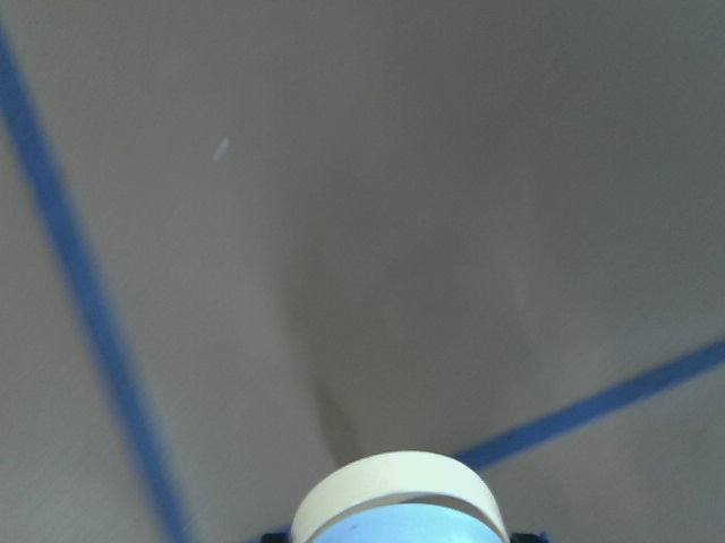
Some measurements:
depth of the point at (442, 32) ... 18.5 cm.
lens-to-point at (658, 363) distance ... 21.3 cm.
the point at (501, 31) z-depth ... 18.9 cm.
the point at (658, 363) distance from the point at (442, 32) ... 15.5 cm.
sensor-to-point at (696, 527) distance ... 22.3 cm.
the point at (273, 78) depth (from camera) ... 17.8 cm.
lens-to-point at (207, 135) distance ... 17.7 cm.
camera range to the point at (403, 376) ... 19.7 cm.
